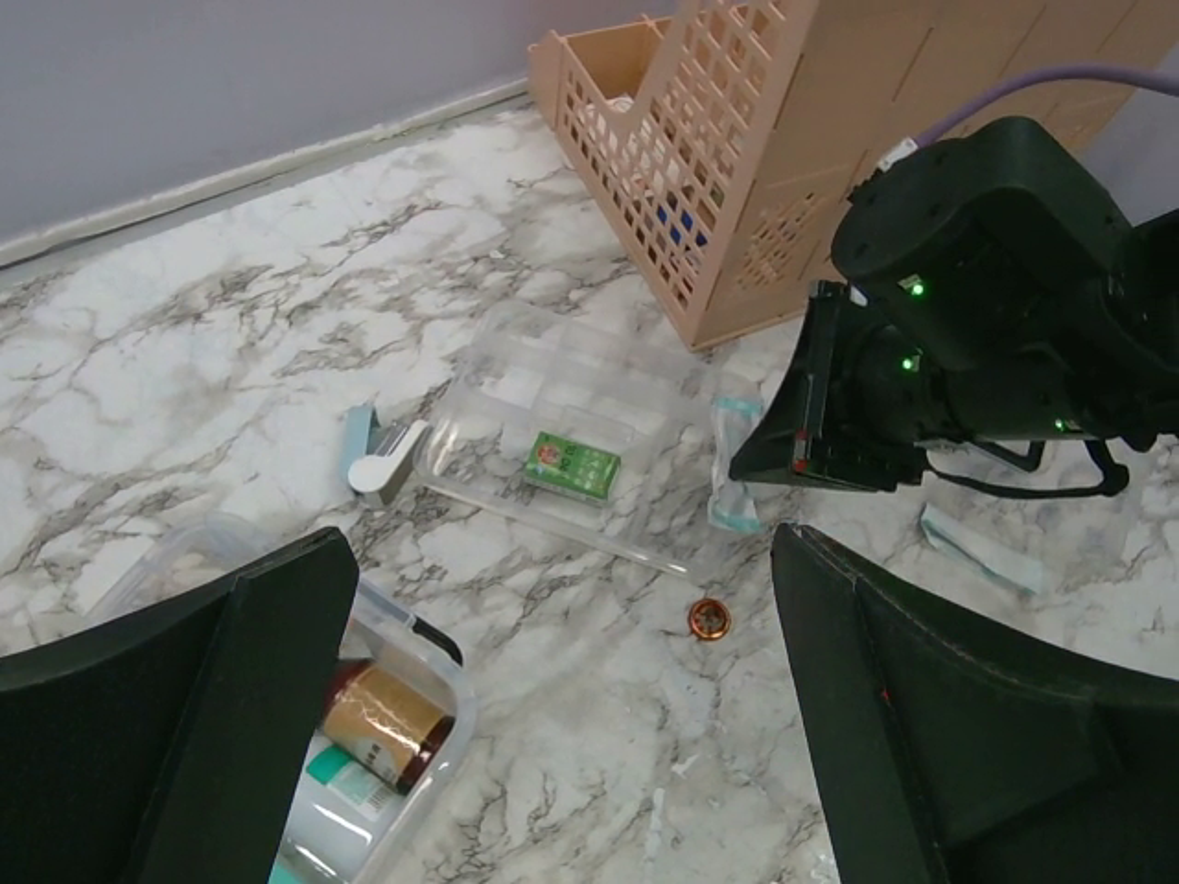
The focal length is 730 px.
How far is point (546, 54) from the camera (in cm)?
61.1
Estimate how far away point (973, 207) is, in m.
0.219
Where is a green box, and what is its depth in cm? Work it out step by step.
Location: (579, 470)
Endpoints: (531, 454), (613, 482)
Apparent size = sqrt((613 - 531)^2 + (482 - 454)^2) = 87 px
Actual size: about 5.6 cm
Distance = focal length * actual size / apparent size = 730 * 5.6 / 87 = 47.0 cm
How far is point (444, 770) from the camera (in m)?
0.350
